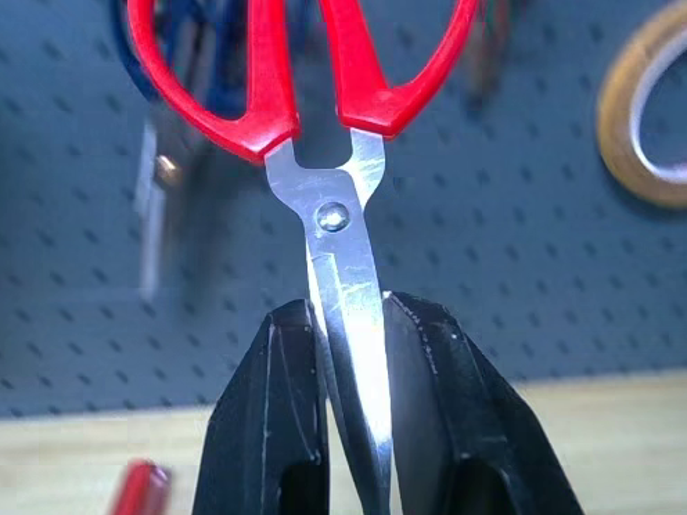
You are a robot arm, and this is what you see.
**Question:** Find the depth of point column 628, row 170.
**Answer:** approx. 0.298 meters

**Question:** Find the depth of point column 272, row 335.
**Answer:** approx. 0.085 meters

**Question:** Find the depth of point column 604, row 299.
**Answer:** approx. 0.352 meters

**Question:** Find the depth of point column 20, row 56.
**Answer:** approx. 0.241 meters

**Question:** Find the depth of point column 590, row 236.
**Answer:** approx. 0.326 meters

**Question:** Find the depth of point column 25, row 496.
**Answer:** approx. 0.292 meters

